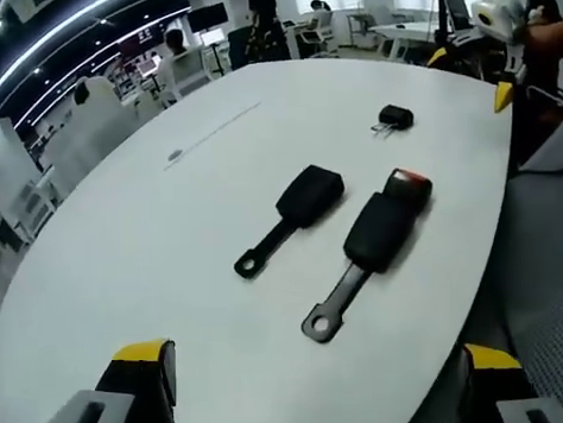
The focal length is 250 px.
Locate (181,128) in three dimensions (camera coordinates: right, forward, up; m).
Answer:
(-0.293, 0.657, 0.237)

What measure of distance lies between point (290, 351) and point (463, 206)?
9.83 inches

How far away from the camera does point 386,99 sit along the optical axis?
0.467 metres

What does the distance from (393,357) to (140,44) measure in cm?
463.3

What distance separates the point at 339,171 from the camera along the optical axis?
1.101ft

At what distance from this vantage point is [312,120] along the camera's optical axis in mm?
460

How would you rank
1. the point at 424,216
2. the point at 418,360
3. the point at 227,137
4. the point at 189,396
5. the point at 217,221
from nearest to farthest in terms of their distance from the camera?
the point at 418,360 < the point at 189,396 < the point at 424,216 < the point at 217,221 < the point at 227,137

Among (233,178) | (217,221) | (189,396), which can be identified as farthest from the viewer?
(233,178)

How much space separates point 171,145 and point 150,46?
12.897 feet

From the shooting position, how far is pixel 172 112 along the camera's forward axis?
0.842 m

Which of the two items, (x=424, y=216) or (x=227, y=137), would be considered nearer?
(x=424, y=216)

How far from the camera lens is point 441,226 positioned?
232 millimetres

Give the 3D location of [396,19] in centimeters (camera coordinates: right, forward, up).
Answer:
(168.6, 286.7, 315.8)

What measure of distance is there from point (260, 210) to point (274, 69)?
0.767 metres

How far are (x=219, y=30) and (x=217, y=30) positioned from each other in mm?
19

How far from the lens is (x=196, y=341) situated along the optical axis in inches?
8.77

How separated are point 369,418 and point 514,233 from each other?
9.55 inches

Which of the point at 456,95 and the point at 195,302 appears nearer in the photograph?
the point at 195,302

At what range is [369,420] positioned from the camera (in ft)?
0.440

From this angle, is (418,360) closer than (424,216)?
Yes

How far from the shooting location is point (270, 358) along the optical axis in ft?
0.637

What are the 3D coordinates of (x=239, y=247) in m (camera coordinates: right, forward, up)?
(-0.050, 0.291, -0.042)

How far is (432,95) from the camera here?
44.8 cm
